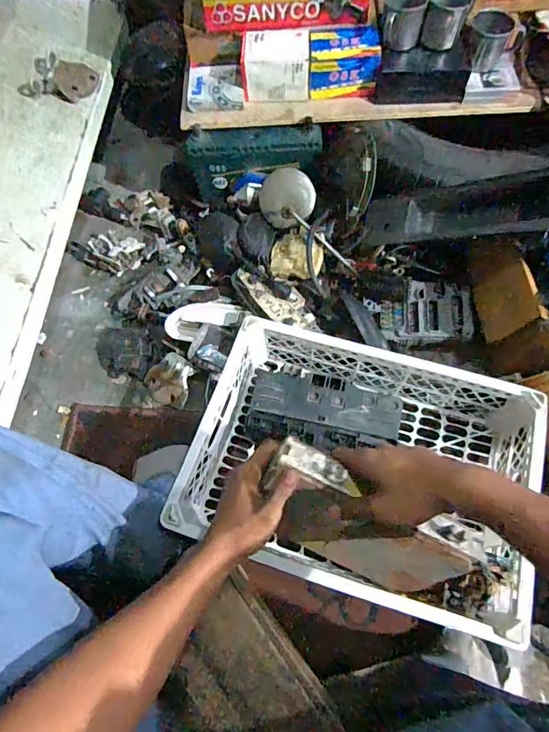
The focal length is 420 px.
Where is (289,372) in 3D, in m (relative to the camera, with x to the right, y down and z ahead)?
(0.023, 0.009, 0.651)

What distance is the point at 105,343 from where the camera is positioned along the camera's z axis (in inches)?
32.57

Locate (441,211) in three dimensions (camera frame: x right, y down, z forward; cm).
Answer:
(26.5, -24.5, 67.1)

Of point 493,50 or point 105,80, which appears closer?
point 493,50

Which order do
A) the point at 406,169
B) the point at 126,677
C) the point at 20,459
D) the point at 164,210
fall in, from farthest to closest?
1. the point at 164,210
2. the point at 406,169
3. the point at 20,459
4. the point at 126,677

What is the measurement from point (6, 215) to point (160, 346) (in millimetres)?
361

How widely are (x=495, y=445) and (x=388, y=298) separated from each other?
293 millimetres

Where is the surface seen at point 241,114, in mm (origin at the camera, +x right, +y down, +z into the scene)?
(-55, -427, 717)

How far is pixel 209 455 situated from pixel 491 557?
1.219 feet

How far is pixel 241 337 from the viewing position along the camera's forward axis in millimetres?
639

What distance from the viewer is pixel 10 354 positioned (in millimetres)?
654

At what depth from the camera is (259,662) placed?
0.496 metres

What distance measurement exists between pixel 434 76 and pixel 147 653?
86.6 centimetres

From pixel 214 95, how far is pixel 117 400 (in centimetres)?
55.5

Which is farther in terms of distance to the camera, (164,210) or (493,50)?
(164,210)

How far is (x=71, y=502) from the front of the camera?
44.7 centimetres

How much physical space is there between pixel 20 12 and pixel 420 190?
0.995 m

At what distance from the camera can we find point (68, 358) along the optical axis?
2.656ft

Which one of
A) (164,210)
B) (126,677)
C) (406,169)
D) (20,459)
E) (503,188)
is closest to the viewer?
(126,677)

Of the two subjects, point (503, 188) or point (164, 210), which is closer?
point (503, 188)

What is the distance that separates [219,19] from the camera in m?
0.666

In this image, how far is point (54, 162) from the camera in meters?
0.786

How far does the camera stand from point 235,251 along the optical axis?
0.745 meters
